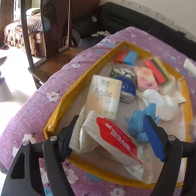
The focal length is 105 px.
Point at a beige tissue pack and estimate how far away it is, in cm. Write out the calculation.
Position in the image: (105, 93)
Endpoints: (87, 93), (119, 100)
Apparent size = √((119 - 87)² + (100 - 93)²) = 33 px
True size ≈ 4.9 cm
Distance from the camera = focal length · true size / apparent size = 105 · 4.9 / 33 = 15.6 cm
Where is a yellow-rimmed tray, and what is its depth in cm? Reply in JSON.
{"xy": [57, 110], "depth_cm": 10.8}
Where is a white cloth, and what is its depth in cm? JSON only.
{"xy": [163, 103], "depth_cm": 19.3}
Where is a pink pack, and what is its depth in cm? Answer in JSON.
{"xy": [145, 78], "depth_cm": 23.2}
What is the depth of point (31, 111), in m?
0.124
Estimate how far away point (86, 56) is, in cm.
25.3
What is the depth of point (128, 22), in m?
1.294
